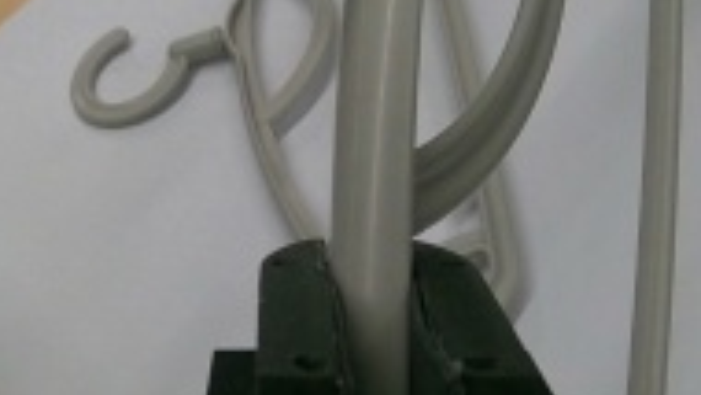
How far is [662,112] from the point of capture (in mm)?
310

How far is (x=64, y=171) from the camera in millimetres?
360

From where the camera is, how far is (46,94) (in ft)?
1.292

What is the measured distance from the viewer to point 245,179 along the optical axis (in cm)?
33.5

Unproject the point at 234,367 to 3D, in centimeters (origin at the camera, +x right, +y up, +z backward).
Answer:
(-1.4, -2.0, -9.0)

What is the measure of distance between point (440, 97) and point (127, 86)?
152 millimetres

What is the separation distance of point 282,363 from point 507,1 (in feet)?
1.013

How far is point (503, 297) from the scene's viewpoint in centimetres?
26.6

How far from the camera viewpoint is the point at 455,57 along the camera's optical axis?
13.33 inches

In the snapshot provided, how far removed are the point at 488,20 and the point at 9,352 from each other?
24.5 centimetres

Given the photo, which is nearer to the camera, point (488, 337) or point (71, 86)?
point (488, 337)

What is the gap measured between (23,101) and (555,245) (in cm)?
26.8

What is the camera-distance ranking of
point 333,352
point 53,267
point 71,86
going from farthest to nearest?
1. point 71,86
2. point 53,267
3. point 333,352

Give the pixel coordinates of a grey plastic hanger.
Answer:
(378, 190)

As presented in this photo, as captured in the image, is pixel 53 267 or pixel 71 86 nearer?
pixel 53 267

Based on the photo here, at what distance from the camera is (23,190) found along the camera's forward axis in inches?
14.12

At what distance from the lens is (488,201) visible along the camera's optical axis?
28.8cm

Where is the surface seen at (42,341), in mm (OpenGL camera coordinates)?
(-123, -57, -307)
